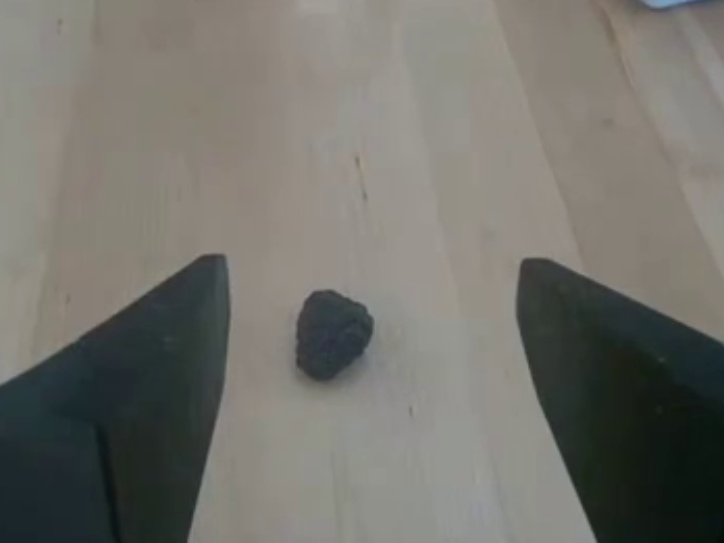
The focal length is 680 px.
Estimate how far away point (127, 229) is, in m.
0.24
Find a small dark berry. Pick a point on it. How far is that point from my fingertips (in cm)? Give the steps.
Where the fingertips would meet: pixel (372, 309), depth ≈ 10.9 cm
Small dark berry: pixel (335, 335), depth ≈ 20.8 cm
Forward = object depth - fingertip depth = 20.8 - 10.9 = 9.9 cm
Right of the fingertips ≈ -0.1 cm
Down from the fingertips ≈ 2.5 cm
Straight-line distance = √(forward² + right² + down²) = √(9.9² + (-0.1)² + 2.5²) = 10.2 cm
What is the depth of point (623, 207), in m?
0.25
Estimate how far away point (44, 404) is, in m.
0.06
